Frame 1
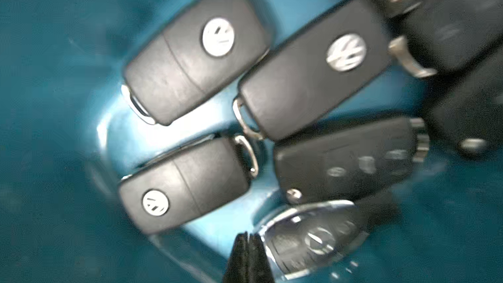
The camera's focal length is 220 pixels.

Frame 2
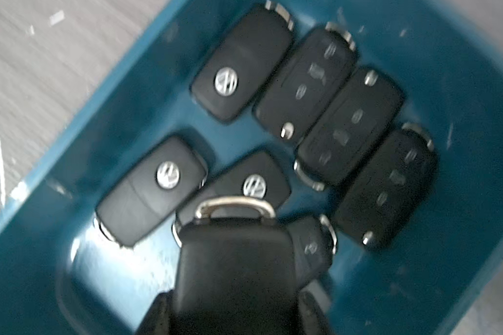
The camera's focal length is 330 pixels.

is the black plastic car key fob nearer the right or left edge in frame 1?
right

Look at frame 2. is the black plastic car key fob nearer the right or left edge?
right

